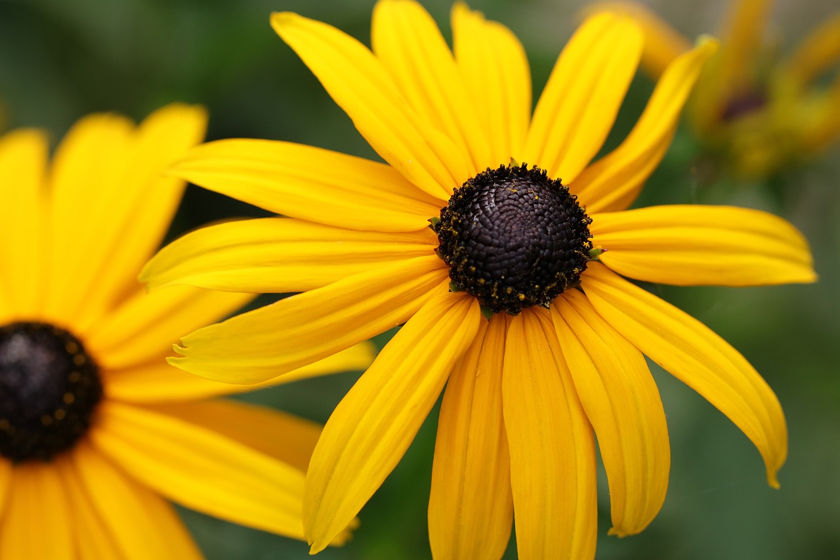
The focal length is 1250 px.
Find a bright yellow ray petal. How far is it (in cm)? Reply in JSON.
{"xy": [279, 255], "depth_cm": 12.4}
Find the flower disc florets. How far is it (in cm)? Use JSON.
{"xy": [514, 238], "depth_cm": 12.5}
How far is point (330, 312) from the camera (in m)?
0.12
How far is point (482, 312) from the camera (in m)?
0.13
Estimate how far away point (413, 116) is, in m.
0.13
